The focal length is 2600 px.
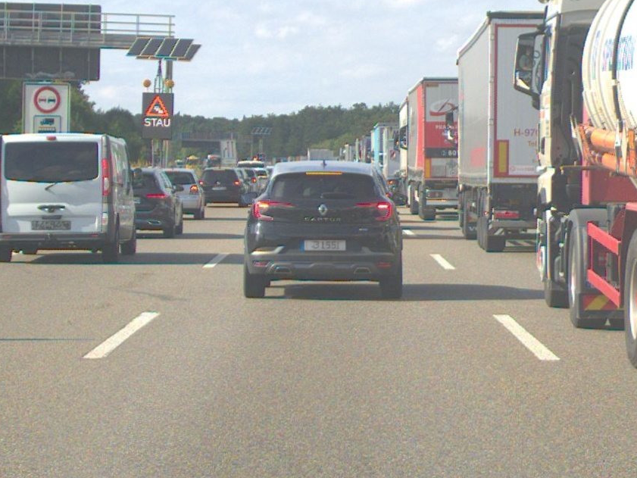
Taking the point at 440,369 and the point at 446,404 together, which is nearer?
the point at 446,404

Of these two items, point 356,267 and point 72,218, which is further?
point 72,218

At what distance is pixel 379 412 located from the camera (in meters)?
15.9

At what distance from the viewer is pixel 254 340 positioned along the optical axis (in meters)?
22.1

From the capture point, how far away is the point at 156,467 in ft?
42.6

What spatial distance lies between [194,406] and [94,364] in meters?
3.52

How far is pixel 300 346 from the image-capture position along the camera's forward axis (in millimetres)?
21416

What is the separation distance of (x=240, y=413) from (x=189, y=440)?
1.52 meters

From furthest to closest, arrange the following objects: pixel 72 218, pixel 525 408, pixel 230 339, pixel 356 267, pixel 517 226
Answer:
pixel 517 226
pixel 72 218
pixel 356 267
pixel 230 339
pixel 525 408

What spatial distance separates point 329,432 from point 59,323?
10032 mm

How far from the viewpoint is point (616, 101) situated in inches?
962

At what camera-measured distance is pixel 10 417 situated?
51.0 feet

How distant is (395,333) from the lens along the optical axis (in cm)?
2300

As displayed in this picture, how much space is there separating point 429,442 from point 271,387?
3.29m

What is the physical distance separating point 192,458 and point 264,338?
8946 millimetres

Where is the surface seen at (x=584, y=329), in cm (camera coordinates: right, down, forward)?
(243, 82, 2368)

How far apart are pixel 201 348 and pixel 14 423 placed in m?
6.20

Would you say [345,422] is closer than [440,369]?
Yes

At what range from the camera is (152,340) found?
22255 mm

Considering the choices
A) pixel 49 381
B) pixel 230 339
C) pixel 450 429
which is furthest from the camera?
pixel 230 339

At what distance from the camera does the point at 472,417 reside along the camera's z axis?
1570 centimetres

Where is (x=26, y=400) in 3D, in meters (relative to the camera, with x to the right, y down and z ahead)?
(-1.88, 1.03, 16.77)

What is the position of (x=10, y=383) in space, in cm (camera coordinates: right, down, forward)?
(-212, 99, 1796)
